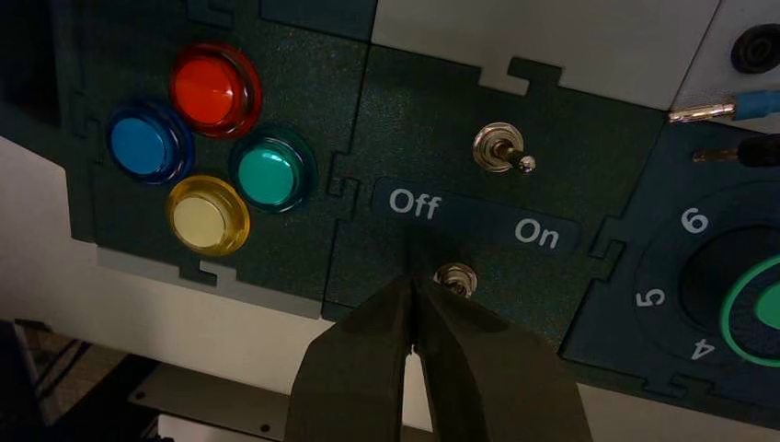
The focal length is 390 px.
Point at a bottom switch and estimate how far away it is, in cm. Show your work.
Location: (456, 276)
Edge pixels: (440, 267), (476, 288)
Span in pixels = sqrt((476 - 440)^2 + (288 - 267)^2) = 42 px
Physical span: about 1.6 cm
Depth = focal length * physical span / span in pixels = 390 * 1.6 / 42 = 14.9 cm
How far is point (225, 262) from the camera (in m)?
0.16
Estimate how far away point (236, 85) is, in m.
0.13
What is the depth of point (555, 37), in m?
0.12
